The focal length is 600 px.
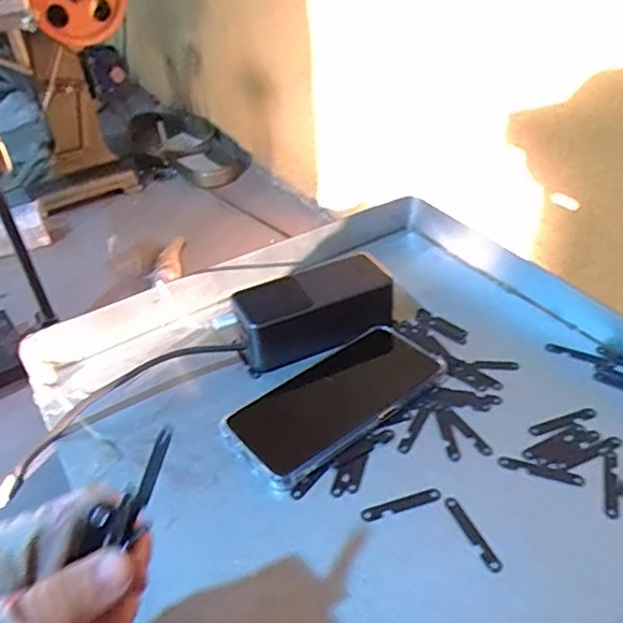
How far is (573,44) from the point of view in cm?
200.1

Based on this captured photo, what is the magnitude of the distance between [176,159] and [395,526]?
2452mm

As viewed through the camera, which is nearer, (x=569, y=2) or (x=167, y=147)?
(x=569, y=2)

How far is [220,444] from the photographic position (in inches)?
16.84

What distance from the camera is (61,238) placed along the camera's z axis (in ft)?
7.210

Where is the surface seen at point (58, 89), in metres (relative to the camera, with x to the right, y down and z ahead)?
(-0.899, -0.788, 2.143)

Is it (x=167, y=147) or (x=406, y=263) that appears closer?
(x=406, y=263)

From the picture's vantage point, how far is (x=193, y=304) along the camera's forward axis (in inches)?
21.46

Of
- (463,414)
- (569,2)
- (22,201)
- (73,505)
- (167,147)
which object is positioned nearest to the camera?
(73,505)

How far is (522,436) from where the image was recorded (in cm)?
41.1

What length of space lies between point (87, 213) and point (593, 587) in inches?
88.35

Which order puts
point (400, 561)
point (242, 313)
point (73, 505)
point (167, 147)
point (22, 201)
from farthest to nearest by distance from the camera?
point (167, 147), point (22, 201), point (242, 313), point (400, 561), point (73, 505)

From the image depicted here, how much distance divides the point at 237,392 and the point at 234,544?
0.447ft

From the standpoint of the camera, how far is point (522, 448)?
404 millimetres

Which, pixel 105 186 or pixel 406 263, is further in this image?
pixel 105 186

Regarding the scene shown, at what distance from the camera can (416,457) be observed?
15.99 inches

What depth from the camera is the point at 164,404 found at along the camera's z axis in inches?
18.27

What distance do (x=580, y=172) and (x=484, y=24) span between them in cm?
92.6

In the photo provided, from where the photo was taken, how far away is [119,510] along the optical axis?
0.243 meters

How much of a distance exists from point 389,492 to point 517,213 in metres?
2.136

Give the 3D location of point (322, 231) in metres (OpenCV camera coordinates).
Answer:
(0.011, -0.079, 0.592)

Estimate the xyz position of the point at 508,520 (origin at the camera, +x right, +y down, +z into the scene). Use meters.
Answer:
(0.118, 0.126, 0.363)

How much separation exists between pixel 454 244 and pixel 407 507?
30.6cm
